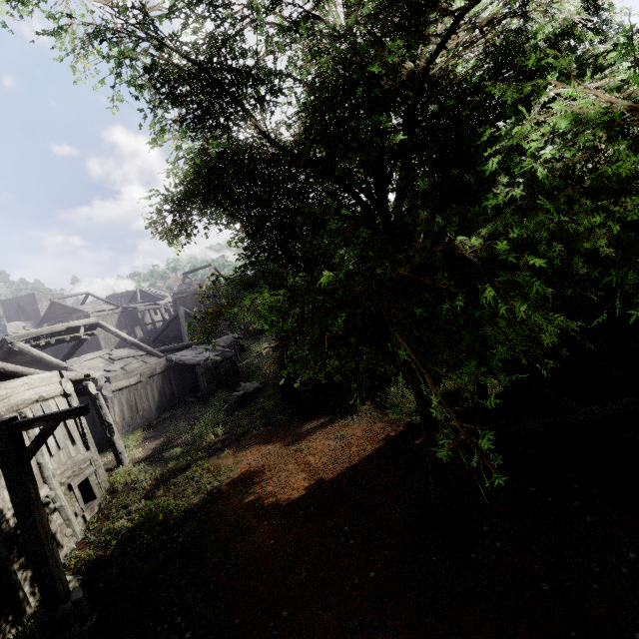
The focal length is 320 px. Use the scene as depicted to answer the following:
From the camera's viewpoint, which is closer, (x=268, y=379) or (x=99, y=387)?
(x=99, y=387)

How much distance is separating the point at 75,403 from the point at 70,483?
8.85ft

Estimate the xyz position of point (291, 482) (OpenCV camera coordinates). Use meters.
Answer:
(-0.91, 5.21, 10.20)

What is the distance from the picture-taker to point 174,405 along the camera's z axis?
67.7 ft

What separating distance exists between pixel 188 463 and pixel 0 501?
595 centimetres

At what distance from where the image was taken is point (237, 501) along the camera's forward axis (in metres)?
9.82

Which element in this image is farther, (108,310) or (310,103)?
(108,310)

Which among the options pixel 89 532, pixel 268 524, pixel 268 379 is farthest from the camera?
pixel 268 379

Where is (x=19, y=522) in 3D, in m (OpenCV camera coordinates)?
(-5.40, 3.66, 5.75)

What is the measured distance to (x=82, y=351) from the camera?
1596 inches

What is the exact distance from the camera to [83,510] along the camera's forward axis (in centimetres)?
1019

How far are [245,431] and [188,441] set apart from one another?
265 centimetres

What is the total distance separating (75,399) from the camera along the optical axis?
1138cm

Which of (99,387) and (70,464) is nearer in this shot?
(70,464)

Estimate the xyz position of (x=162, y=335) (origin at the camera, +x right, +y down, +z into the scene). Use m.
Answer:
(-15.20, 1.59, 30.88)

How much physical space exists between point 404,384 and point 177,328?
23.4 m

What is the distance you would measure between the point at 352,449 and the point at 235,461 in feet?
15.0

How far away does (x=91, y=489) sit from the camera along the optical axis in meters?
11.0

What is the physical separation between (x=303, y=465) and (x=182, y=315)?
22.4m

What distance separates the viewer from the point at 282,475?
34.9 ft

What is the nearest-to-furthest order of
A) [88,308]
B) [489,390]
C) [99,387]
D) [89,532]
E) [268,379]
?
[89,532] < [489,390] < [99,387] < [268,379] < [88,308]

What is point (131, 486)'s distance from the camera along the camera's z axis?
1193 centimetres

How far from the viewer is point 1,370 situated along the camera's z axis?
34.2 feet
